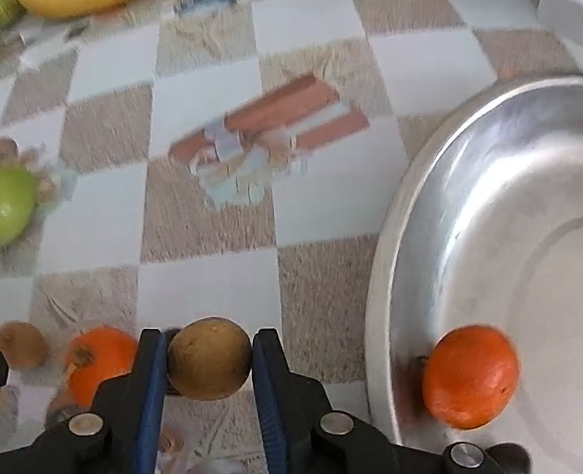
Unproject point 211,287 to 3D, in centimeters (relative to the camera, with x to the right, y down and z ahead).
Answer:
(-3.5, 2.2, 18.8)

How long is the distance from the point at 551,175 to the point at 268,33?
0.181 metres

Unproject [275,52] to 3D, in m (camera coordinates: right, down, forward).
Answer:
(-0.006, -0.109, 0.242)

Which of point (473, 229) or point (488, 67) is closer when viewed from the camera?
point (473, 229)

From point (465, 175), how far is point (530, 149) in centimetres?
4.4

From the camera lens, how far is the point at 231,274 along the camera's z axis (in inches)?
7.44

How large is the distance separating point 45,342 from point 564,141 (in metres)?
0.271

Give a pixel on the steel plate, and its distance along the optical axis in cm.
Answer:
(419, 197), 15.7 cm

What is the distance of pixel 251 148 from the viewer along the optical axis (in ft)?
0.706

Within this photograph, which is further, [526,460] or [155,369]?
[526,460]

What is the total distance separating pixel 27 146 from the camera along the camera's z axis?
0.815 feet

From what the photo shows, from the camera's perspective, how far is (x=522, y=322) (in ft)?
0.526

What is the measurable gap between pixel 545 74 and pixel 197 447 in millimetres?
223

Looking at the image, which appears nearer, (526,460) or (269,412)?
(269,412)

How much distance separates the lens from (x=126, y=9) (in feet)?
0.965

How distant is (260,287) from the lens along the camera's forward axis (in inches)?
7.28

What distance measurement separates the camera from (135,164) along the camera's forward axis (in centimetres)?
22.4

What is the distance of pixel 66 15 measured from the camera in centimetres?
29.7
